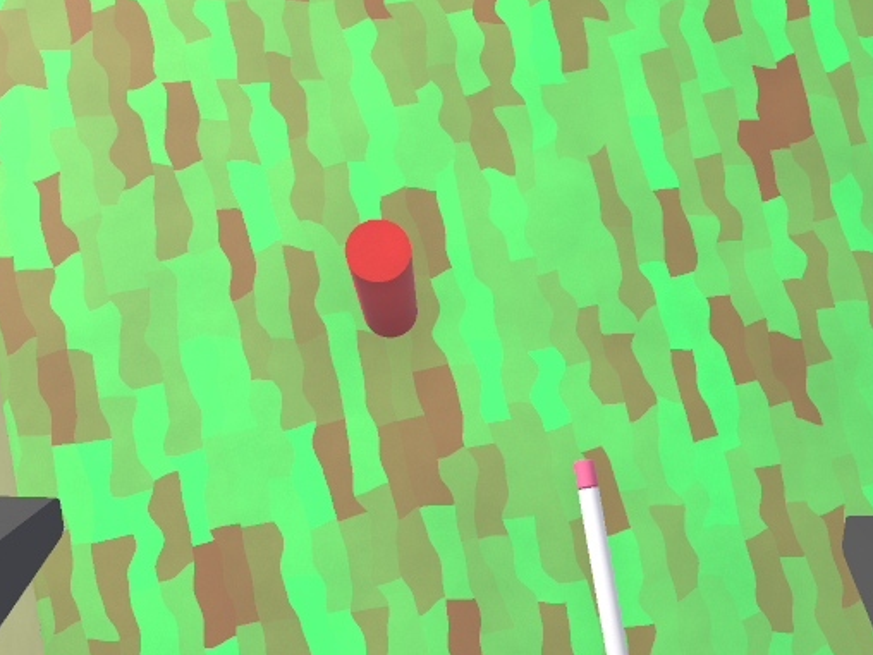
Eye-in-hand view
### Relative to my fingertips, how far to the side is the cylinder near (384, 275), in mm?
43 mm to the left

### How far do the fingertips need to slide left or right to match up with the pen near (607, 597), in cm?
3.7 cm to the right

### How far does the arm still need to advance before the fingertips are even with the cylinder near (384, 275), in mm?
approx. 236 mm

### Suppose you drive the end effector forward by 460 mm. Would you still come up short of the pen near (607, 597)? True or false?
false

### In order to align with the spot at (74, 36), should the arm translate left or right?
left

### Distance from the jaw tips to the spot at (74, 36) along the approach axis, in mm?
approx. 360 mm

